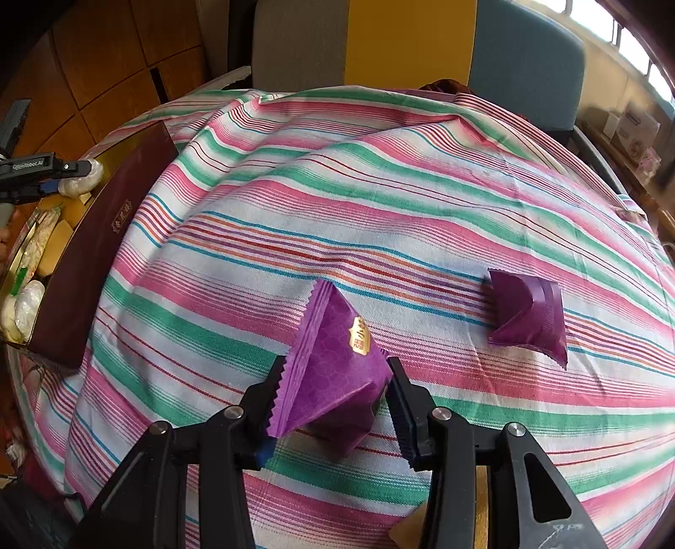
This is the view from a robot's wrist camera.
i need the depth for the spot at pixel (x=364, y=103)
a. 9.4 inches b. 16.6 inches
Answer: a. 9.4 inches
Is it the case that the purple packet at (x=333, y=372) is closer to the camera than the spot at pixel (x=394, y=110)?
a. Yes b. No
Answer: a. Yes
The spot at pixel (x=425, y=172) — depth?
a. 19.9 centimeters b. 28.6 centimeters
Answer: a. 19.9 centimeters
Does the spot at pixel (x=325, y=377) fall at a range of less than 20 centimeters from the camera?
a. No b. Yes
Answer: b. Yes
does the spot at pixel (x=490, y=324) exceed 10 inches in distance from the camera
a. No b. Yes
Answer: a. No
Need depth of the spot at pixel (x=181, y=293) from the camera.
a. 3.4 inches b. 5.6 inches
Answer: b. 5.6 inches
